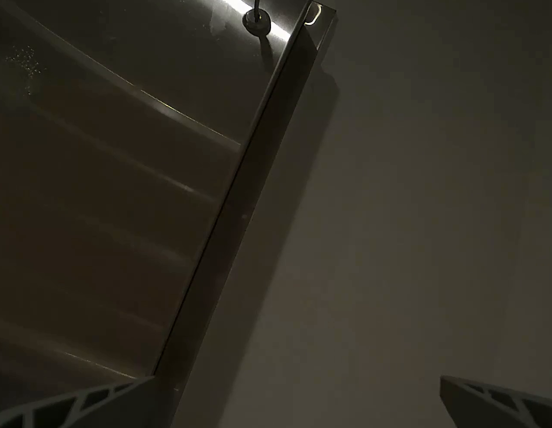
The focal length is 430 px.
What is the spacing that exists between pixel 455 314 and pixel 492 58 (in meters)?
0.286

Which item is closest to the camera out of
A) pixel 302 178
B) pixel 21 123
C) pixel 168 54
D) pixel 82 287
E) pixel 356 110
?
pixel 82 287

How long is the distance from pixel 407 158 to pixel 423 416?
0.232 meters

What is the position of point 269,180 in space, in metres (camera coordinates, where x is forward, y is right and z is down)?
(0.372, -0.006, -0.030)

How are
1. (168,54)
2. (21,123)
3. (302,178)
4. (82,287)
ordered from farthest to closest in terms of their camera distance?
(302,178) > (168,54) > (21,123) > (82,287)

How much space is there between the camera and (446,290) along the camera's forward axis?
358 mm

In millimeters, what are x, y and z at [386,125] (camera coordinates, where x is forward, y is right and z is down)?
(404, 105, -86)

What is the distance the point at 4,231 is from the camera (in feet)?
0.909

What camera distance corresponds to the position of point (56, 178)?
0.961ft

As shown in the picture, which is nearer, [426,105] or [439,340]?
[439,340]

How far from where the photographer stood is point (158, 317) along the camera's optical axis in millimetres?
272

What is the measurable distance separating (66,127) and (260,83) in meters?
0.147

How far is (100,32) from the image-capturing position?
33.4 cm

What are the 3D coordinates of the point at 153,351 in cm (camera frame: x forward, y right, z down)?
(26.5, -8.1, 8.7)

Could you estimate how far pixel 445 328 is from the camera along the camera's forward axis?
0.348 meters

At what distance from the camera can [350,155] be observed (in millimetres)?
389

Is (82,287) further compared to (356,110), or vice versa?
(356,110)

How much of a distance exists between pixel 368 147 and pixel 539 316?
22.3 cm

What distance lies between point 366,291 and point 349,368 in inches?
2.62

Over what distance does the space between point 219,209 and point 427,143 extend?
22.1 centimetres

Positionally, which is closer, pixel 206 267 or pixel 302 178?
pixel 206 267

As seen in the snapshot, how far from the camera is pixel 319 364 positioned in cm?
32.7

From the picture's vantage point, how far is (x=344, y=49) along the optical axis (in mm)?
425
